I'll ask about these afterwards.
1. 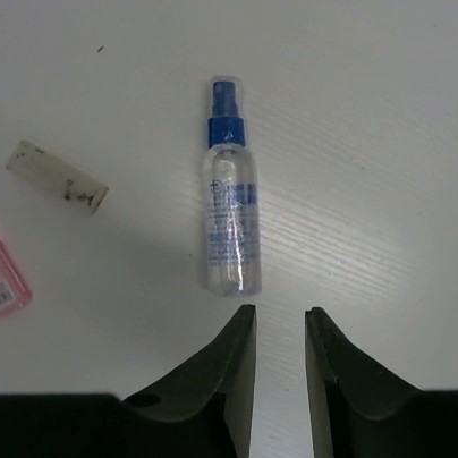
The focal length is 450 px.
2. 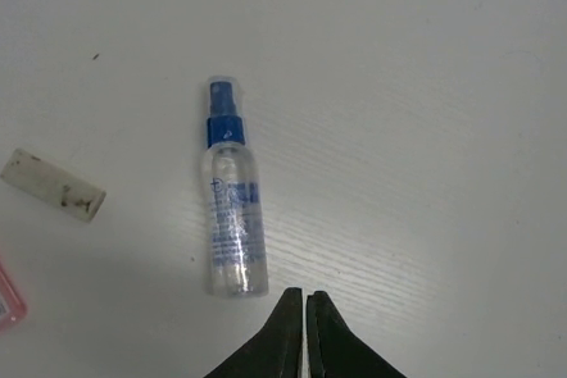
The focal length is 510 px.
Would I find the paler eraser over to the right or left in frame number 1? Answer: left
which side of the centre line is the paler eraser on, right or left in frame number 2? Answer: left
